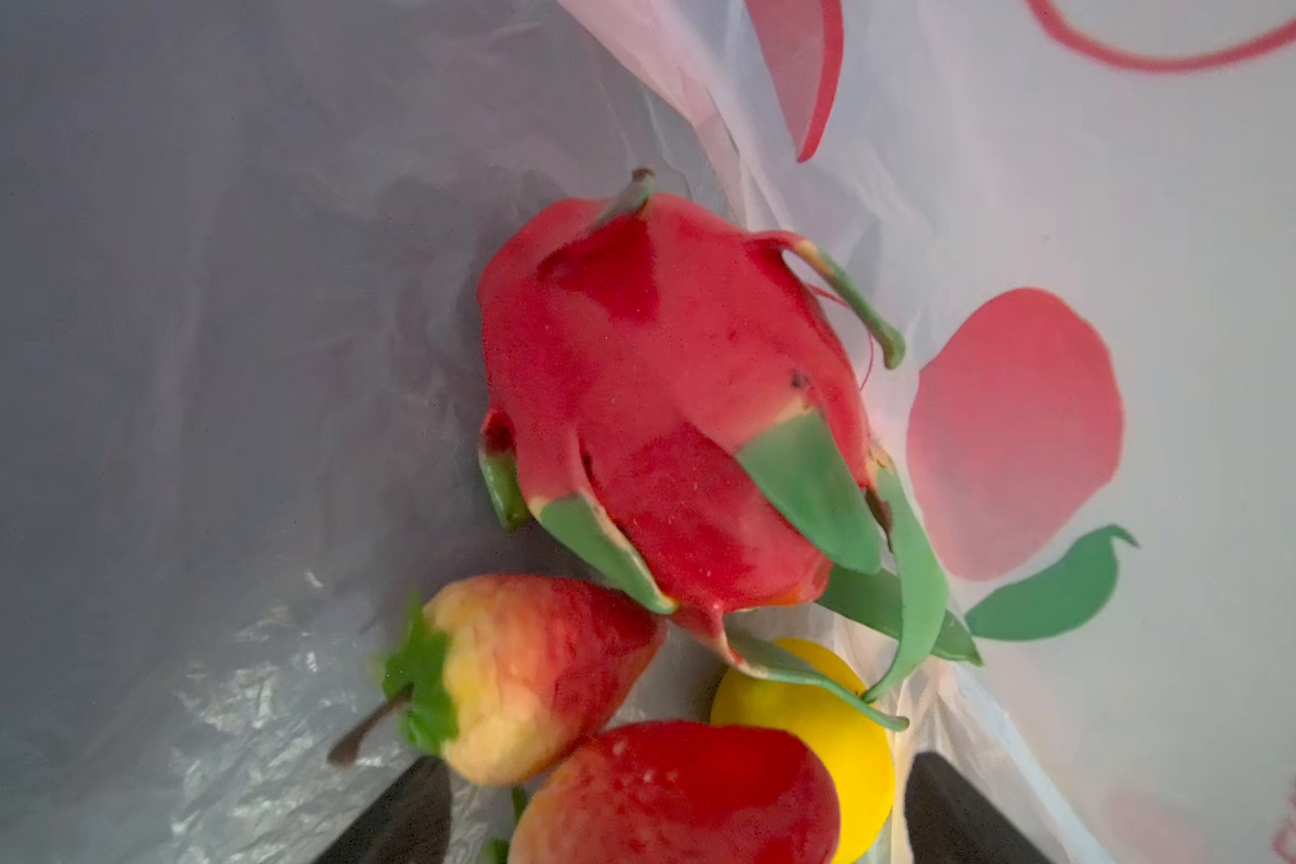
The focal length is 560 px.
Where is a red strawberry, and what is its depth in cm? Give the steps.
Location: (677, 836)
Edge pixels: (509, 855), (831, 855)
Size in pixels = 831 - 509 = 322 px
Physical size ~ 6.3 cm
Depth = focal length * physical size / size in pixels = 560 * 6.3 / 322 = 11.0 cm
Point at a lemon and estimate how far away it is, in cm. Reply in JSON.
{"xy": [809, 712], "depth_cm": 18.3}
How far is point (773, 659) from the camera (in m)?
0.159
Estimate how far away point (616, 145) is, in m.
0.194
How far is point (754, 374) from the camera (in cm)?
11.2
